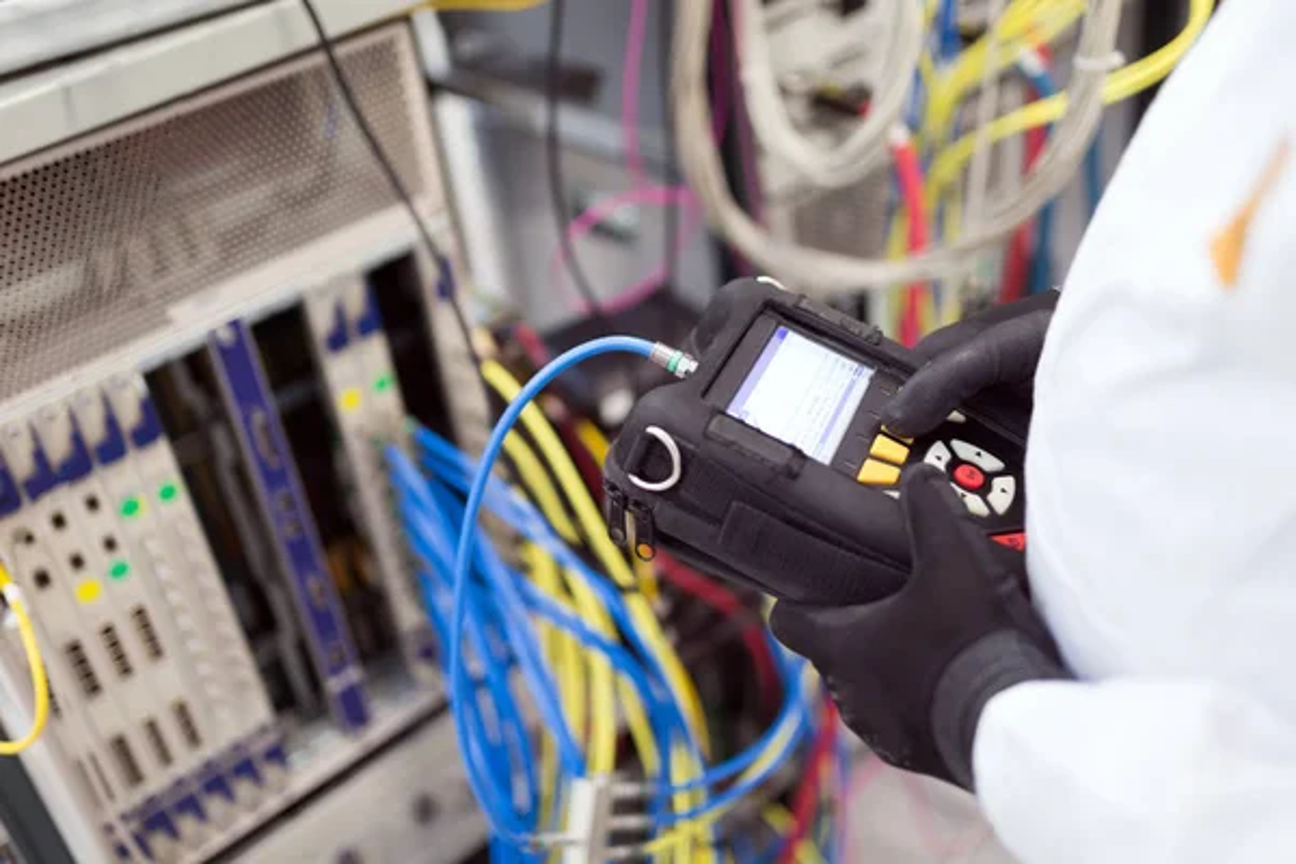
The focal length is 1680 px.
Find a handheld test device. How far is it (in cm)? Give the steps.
Pixel: (798, 452)
Endpoints: (616, 443), (1018, 469)
Size in the image = √((1018 − 616)² + (469 − 443)²) = 403 px
Physical size ≈ 18.8 cm
Distance from the camera = focal length × physical size ÷ size in the image = 1680 × 18.8 ÷ 403 = 78.4 cm
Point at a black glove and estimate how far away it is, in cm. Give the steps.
Pixel: (927, 638)
Endpoints: (884, 759), (970, 517)
Size in the image = √((970 − 884)² + (759 − 517)²) = 257 px
Physical size ≈ 11.6 cm
Distance from the camera = focal length × physical size ÷ size in the image = 1680 × 11.6 ÷ 257 = 75.8 cm
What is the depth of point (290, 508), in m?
0.976
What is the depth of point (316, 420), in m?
1.027
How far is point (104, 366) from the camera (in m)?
0.878
